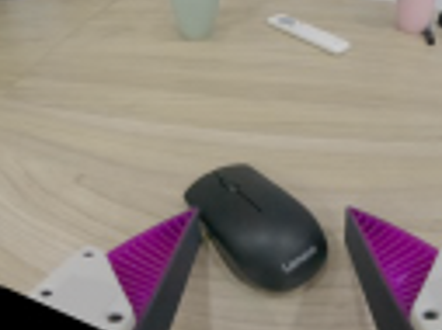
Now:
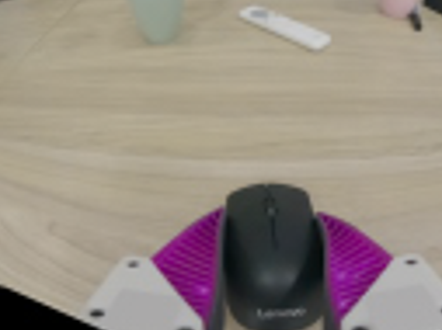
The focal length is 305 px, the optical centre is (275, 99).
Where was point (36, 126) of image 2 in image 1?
[72, 96]
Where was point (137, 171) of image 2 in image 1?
[169, 136]
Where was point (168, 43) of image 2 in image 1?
[202, 39]
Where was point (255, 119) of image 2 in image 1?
[279, 103]
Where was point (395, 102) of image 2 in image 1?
[405, 100]
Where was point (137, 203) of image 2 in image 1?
[166, 161]
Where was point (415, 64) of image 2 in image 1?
[426, 72]
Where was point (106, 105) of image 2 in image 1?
[142, 84]
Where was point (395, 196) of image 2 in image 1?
[401, 173]
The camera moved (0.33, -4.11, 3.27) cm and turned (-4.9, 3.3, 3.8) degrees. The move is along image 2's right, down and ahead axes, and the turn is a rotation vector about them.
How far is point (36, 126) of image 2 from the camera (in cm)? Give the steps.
Match in image 1: (72, 96)
Lens distortion: too large to triangulate
Estimated depth ~ 24.9 cm
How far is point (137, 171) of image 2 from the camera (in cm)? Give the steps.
Match in image 1: (169, 136)
Lens distortion: too large to triangulate
Estimated depth ~ 22.6 cm
